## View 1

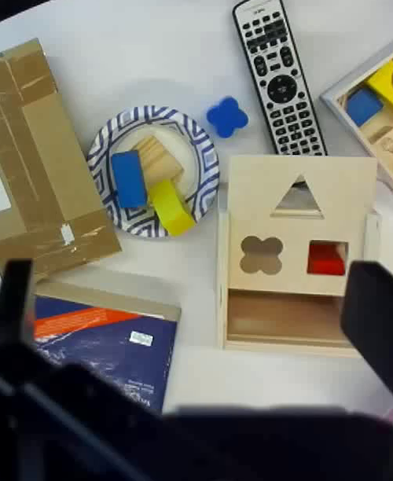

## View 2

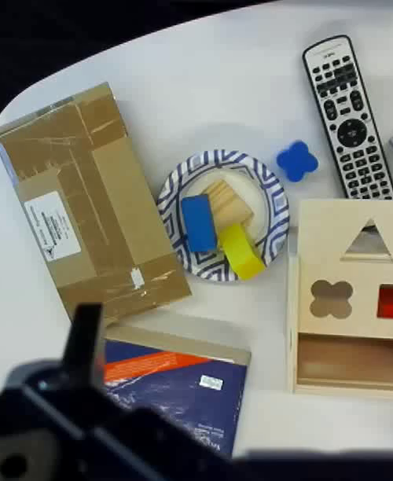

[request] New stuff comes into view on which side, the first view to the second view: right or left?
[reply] left
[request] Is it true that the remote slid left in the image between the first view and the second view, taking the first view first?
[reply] no
